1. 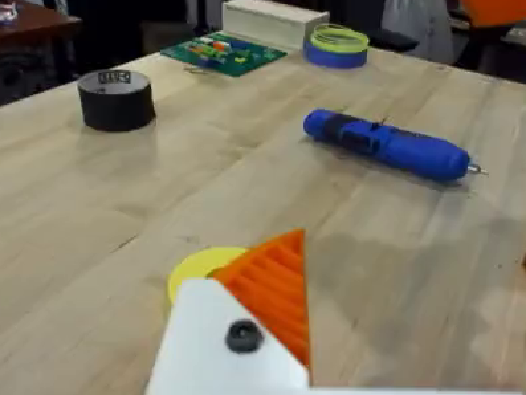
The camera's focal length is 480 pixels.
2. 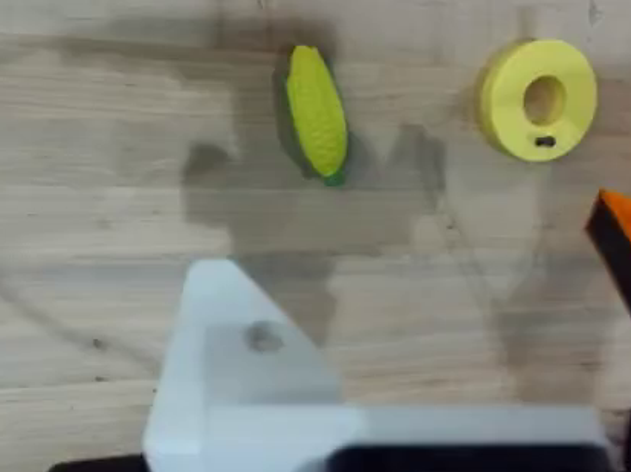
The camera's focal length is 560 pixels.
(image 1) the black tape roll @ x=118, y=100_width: 8 centimeters
